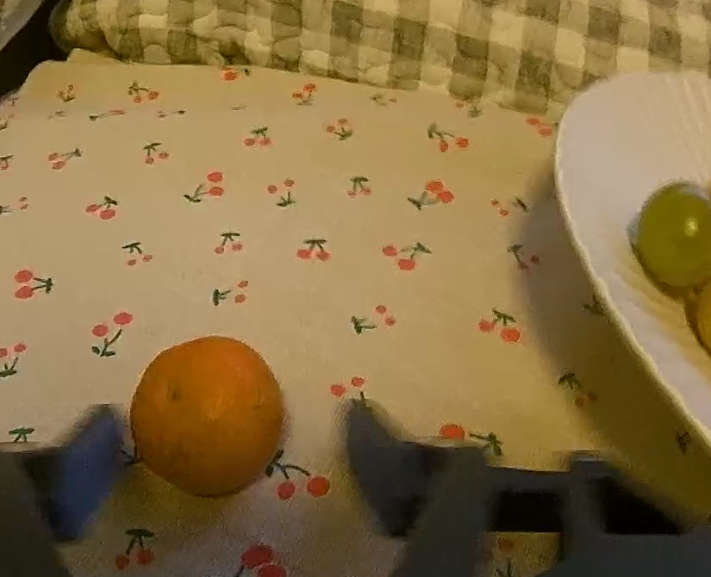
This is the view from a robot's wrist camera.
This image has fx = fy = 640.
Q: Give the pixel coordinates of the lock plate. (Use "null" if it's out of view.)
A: null
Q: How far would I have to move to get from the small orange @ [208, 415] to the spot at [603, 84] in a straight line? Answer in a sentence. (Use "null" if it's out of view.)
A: Between the small orange @ [208, 415] and the spot at [603, 84], the distance is 0.173 m.
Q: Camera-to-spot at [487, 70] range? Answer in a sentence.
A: From the lens, the spot at [487, 70] is about 0.273 m away.
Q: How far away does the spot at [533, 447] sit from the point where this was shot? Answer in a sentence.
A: The range from the camera to the spot at [533, 447] is 0.165 m.
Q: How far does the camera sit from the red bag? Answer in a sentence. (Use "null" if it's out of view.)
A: null
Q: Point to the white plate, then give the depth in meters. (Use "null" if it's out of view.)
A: [621, 132], 0.202 m
